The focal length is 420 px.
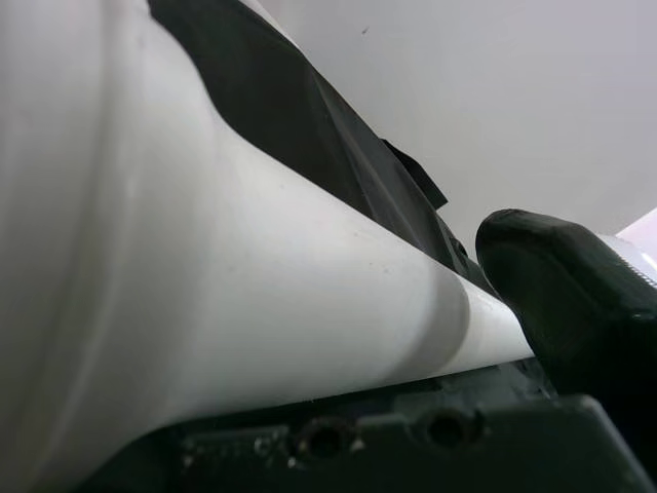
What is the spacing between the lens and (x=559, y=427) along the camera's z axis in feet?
0.187

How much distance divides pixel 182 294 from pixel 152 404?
0.020 meters

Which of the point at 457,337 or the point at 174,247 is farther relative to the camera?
the point at 457,337

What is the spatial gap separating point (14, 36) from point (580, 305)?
8.7 centimetres

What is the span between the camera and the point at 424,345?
3.43 inches

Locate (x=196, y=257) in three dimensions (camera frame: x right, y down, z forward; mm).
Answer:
(-22, 2, 67)

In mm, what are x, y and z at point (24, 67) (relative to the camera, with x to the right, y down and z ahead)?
(-39, -22, 52)

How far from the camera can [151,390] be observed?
0.223 ft

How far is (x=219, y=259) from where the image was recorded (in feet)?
0.229

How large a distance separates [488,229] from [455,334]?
25mm

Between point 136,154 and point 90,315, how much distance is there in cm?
2.4

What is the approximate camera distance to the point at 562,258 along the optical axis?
71 mm

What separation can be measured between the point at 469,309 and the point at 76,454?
0.082m

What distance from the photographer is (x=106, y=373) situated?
62mm

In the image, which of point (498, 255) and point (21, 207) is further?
point (498, 255)

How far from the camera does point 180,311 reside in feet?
0.218

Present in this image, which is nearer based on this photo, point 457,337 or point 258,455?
point 258,455

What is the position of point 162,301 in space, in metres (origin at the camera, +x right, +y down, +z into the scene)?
(-0.027, 0.009, 0.064)

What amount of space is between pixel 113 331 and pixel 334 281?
3.4 centimetres

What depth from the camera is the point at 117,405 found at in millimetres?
66

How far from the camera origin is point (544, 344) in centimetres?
7.5
